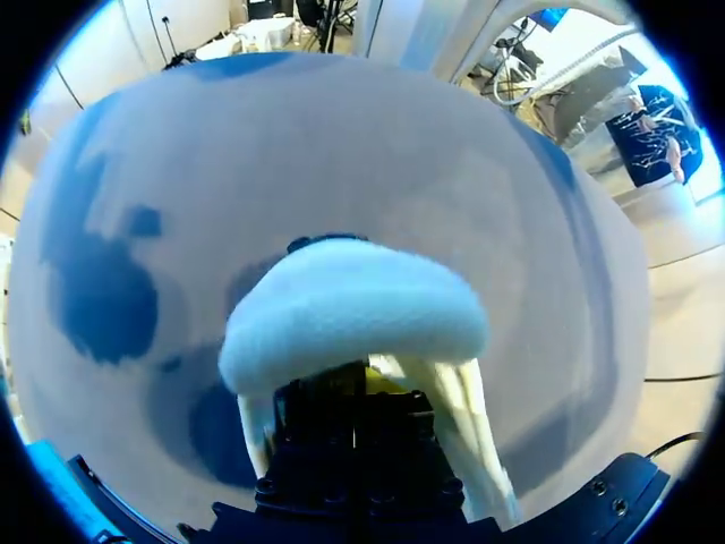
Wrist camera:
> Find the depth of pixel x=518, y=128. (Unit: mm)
Approx. 218 mm
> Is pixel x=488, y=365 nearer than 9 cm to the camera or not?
No
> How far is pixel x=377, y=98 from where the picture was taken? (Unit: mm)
Approx. 182 mm
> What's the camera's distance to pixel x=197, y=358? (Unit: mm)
Approx. 120 mm
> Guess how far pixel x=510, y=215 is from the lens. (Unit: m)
Approx. 0.181 m
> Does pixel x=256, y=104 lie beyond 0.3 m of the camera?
No
